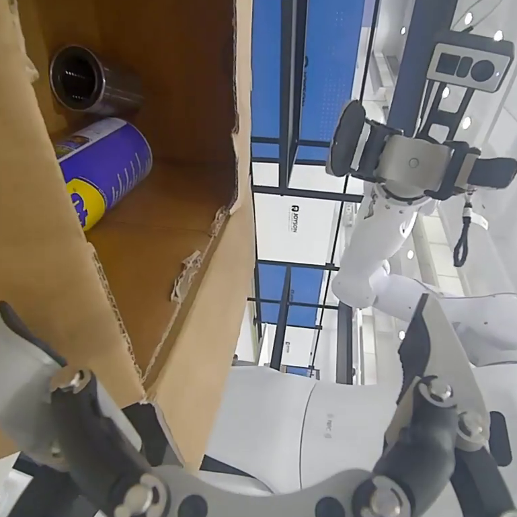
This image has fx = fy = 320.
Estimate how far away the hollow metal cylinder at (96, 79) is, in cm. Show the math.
Physical size ~ 4.5 cm
Edge pixels: (81, 111), (106, 61)
Size in the image = sqrt((106 - 81)**2 + (111 - 61)**2) = 56 px
Distance = focal length * physical size / size in the image = 320 * 4.5 / 56 = 25.7 cm
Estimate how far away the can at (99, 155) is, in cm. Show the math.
Physical size ~ 6.4 cm
Edge pixels: (85, 128), (121, 197)
Size in the image = sqrt((121 - 85)**2 + (197 - 128)**2) = 78 px
Distance = focal length * physical size / size in the image = 320 * 6.4 / 78 = 26.3 cm
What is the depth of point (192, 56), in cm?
28.5
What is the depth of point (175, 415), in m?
0.214
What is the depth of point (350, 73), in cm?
262.4
